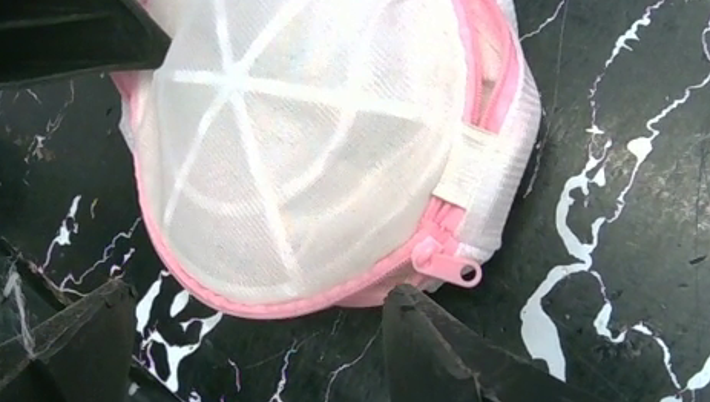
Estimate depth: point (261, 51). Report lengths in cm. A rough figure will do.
About 22 cm from the camera.
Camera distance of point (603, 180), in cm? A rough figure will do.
Looks like 23 cm.
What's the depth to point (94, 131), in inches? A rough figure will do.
Estimated at 13 in.
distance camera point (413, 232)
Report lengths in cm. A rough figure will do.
Depth: 21 cm.
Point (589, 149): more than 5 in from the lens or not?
Yes
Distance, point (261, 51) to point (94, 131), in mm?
Roughly 137 mm.
